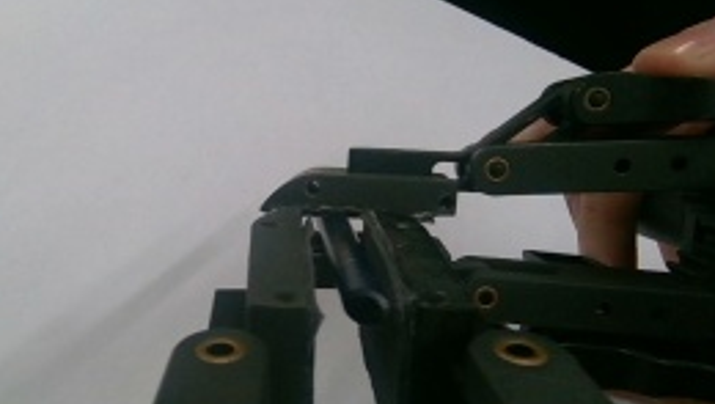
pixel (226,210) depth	27.2 centimeters
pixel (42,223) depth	23.2 centimeters
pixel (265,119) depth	33.0 centimeters
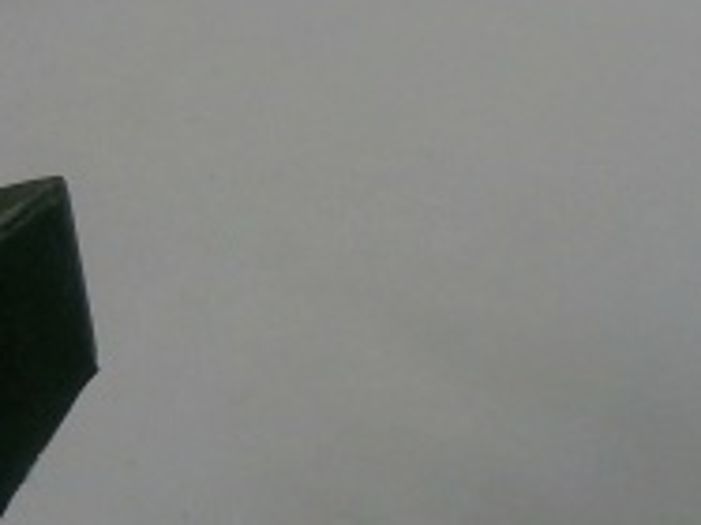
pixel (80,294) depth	9.0 centimeters
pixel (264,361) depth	18.8 centimeters
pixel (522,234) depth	20.7 centimeters
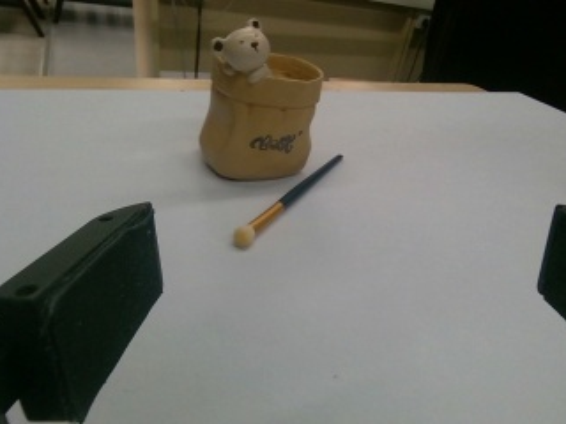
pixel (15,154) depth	27.2 centimeters
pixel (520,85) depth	119.0 centimeters
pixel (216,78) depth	25.8 centimeters
